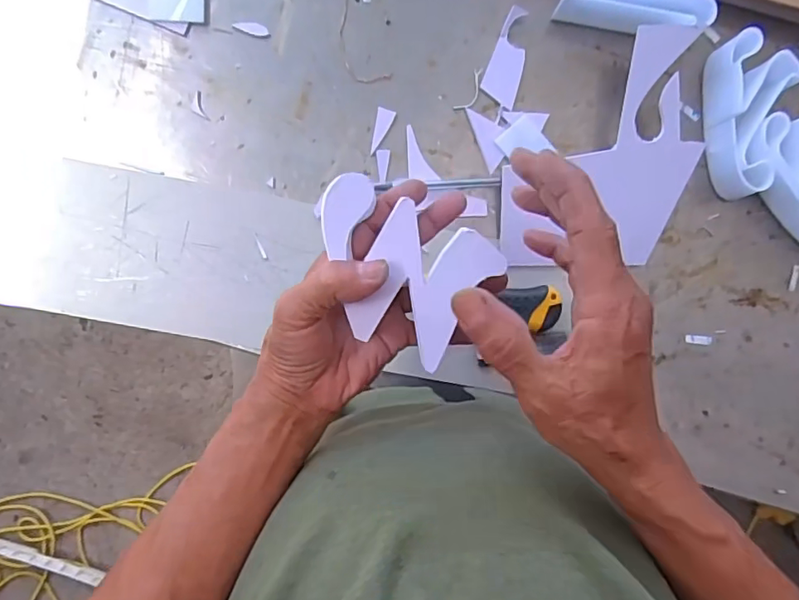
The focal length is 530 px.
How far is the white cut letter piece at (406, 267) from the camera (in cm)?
30.8
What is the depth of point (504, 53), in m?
0.487
